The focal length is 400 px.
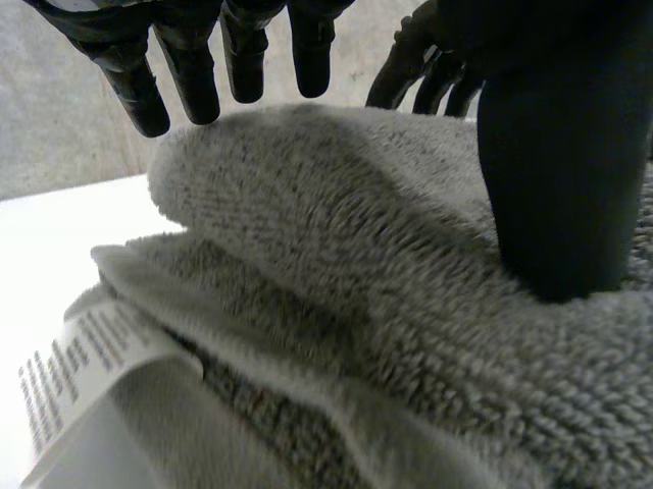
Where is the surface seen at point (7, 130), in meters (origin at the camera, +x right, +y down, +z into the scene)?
(-0.401, -0.147, 0.499)

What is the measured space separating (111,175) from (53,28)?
19.0 centimetres

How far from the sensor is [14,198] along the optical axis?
1.702ft

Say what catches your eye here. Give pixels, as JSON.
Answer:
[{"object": "white care label", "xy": [82, 367]}]

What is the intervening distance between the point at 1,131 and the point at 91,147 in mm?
97

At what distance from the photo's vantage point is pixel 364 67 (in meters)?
0.752

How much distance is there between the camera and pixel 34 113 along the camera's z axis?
508 millimetres

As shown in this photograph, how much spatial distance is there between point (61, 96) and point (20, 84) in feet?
0.139

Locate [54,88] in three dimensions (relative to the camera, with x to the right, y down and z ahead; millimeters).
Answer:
(-352, -207, 512)

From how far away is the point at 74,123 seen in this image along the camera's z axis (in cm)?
53.4

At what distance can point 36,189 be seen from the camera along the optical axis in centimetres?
52.9

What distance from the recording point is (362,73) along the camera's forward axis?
0.755m

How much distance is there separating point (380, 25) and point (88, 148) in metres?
0.547

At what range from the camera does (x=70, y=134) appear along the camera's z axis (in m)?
0.535

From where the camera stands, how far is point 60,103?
1.705ft
